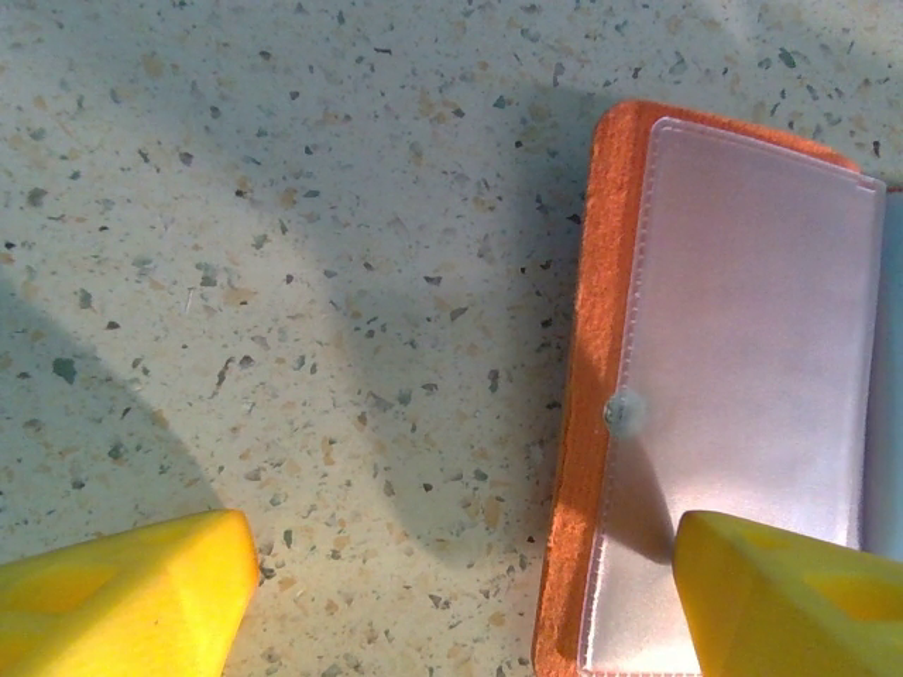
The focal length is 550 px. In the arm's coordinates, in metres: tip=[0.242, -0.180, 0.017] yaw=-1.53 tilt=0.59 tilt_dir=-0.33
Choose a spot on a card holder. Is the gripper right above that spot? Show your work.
Card holder: pixel (600, 282)
Where the gripper would land: (449, 527)
Gap right in the picture ≈ 0.024 m
Gap up in the picture ≈ 0.044 m
Picture right, in the arm's axes = (cos(yaw), sin(yaw)) = (cos(-1.53), sin(-1.53)) = (0.041, -0.999)
Picture up, in the arm's axes = (-sin(yaw), cos(yaw)) = (0.999, 0.041)
Move = gap right × picture right + gap up × picture up = 0.024 × (0.041, -0.999) + 0.044 × (0.999, 0.041) = (0.045, -0.022) m
Target = tip + move = (0.242, -0.180) + (0.045, -0.022) = (0.287, -0.202) m
Length of the move = √(0.045² + (-0.022)²) = 0.050 m
Lined up (within 0.02 m)? 0.050 ≥ 0.02, so no
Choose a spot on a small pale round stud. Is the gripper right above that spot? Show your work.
Small pale round stud: pixel (622, 412)
Where the gripper would land: (449, 527)
Gap right in the picture ≈ 0.028 m
Gap up in the picture ≈ 0.021 m
Picture right, in the arm's axes = (cos(yaw), sin(yaw)) = (cos(-1.53), sin(-1.53)) = (0.041, -0.999)
Picture up, in the arm's axes = (-sin(yaw), cos(yaw)) = (0.999, 0.041)
Move = gap right × picture right + gap up × picture up = 0.028 × (0.041, -0.999) + 0.021 × (0.999, 0.041) = (0.022, -0.027) m
Target = tip + move = (0.242, -0.180) + (0.022, -0.027) = (0.264, -0.207) m
Length of the move = √(0.022² + (-0.027)²) = 0.035 m
Lined up (within 0.02 m)? 0.035 ≥ 0.02, so no
